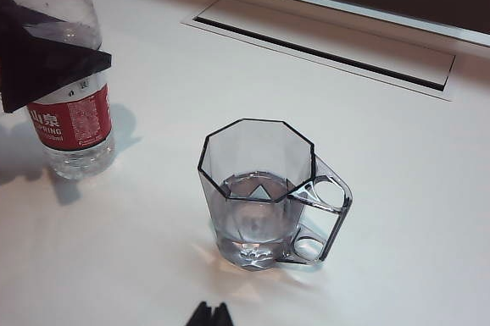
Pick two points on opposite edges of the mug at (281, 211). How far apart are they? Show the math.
Actual span ~ 11.9 cm
Edges: (258, 120), (295, 262)
Apparent span = sqrt((295 - 258)**2 + (262 - 120)**2) = 147 px
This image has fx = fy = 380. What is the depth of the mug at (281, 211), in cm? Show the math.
Distance = focal length * actual span / apparent span = 380 * 11.9 / 147 = 30.8 cm
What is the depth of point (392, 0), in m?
0.568
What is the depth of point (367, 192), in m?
0.368
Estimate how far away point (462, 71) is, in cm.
50.6
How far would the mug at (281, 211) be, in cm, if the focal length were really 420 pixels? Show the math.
Distance = focal length * actual span / apparent span = 420 * 11.9 / 147 = 34.0 cm
